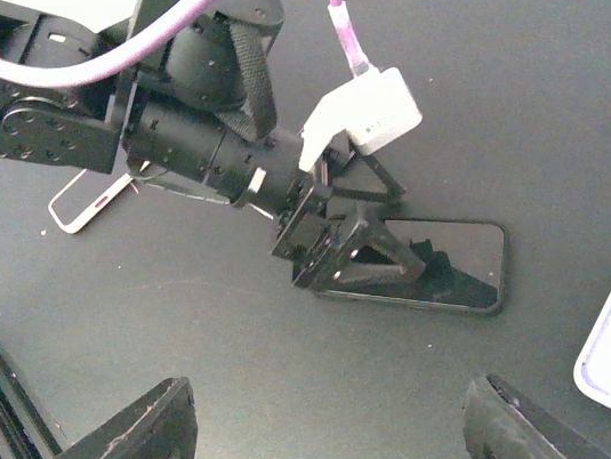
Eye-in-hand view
From the look of it, point (435, 355) is 30.2 centimeters from the camera.
In this photo, of point (567, 420) and point (25, 347), the more distant one is point (25, 347).
The distance between the lens and point (38, 356) is 44.7 centimeters.
In camera coordinates, point (437, 59) has a depth of 46.0 centimeters.
The z-distance from the camera to point (564, 155) is 34.7 centimeters.
The estimated depth of point (219, 46) from the camera is 22.8 centimeters.
